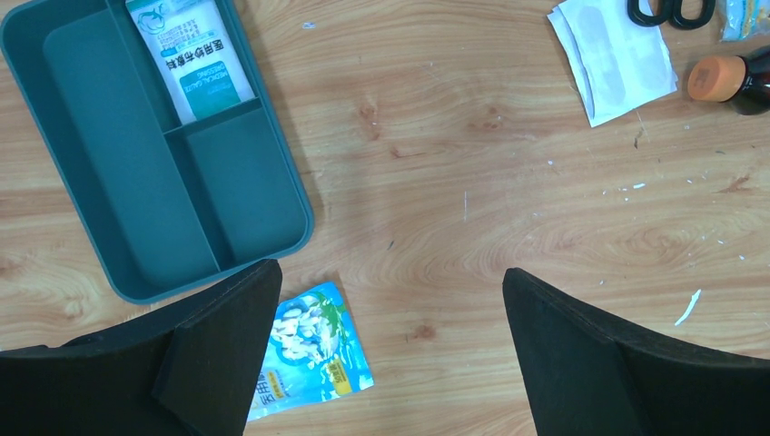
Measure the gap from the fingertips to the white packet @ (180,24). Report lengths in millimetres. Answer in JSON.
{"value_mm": 255}
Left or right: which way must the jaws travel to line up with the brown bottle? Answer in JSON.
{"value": "right"}
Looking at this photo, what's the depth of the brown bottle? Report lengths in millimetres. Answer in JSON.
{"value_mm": 249}
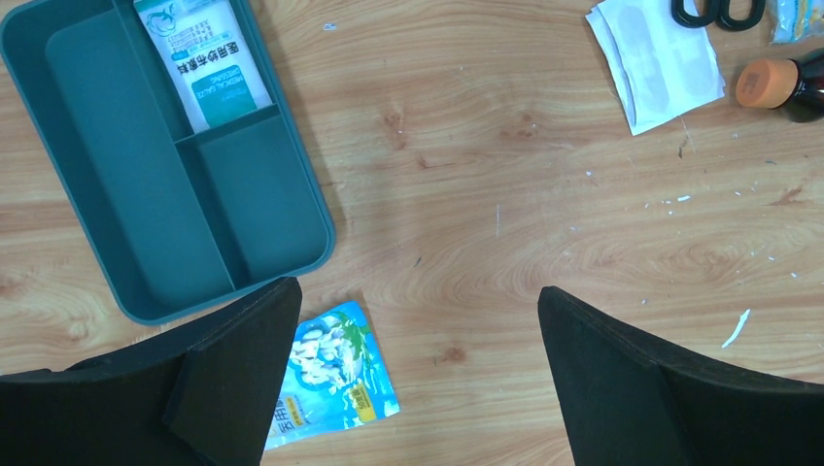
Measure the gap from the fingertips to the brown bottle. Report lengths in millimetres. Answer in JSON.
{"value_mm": 264}
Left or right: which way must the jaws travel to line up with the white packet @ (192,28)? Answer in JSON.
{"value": "left"}
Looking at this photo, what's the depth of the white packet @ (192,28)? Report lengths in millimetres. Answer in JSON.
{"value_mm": 278}
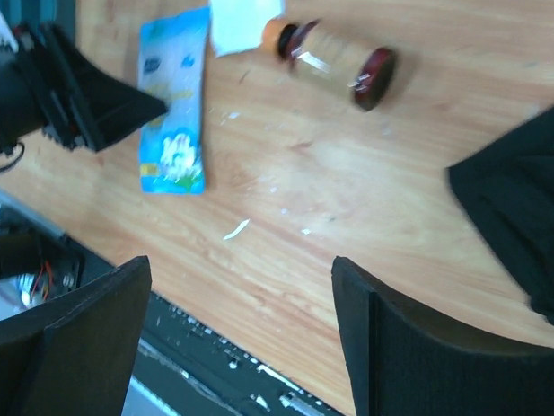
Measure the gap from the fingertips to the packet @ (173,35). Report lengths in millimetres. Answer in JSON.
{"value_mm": 310}
